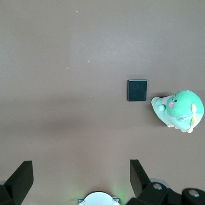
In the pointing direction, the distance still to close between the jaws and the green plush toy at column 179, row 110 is 32.6 cm.
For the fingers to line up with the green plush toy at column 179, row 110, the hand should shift 27.2 cm right.
